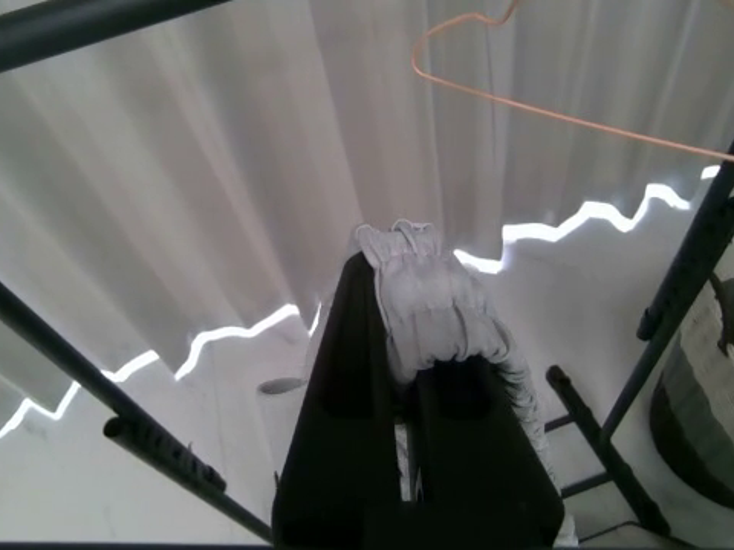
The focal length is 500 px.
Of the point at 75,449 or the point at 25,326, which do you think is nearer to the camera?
the point at 25,326

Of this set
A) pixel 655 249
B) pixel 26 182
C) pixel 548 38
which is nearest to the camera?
pixel 26 182

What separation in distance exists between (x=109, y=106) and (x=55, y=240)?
0.333 metres

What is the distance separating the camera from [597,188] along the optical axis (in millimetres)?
1492

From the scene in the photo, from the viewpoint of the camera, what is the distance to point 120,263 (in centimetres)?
115.2

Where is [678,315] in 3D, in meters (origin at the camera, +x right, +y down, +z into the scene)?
(0.443, 0.058, 0.724)

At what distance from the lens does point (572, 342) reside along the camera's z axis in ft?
4.303

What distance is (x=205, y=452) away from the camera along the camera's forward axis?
4.148ft

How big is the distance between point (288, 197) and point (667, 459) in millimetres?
1007

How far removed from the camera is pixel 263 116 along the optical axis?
1004mm

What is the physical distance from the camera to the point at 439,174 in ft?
4.056

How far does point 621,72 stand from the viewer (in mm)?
1207

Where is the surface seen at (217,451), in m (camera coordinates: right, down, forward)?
(-0.385, 0.458, 1.266)

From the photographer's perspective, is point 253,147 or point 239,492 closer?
point 253,147

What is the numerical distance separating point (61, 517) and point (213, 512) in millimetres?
409

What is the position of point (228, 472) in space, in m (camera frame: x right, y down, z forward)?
(-0.346, 0.497, 1.226)

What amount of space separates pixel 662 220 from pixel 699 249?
39.66 inches

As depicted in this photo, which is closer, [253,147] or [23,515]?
[253,147]

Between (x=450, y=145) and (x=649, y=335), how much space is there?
0.611 meters

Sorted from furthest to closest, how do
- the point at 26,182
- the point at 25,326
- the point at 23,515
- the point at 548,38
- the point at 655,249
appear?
1. the point at 655,249
2. the point at 23,515
3. the point at 548,38
4. the point at 26,182
5. the point at 25,326

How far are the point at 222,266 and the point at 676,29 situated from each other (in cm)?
119.5

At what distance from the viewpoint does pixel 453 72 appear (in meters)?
1.051

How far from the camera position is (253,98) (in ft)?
3.183
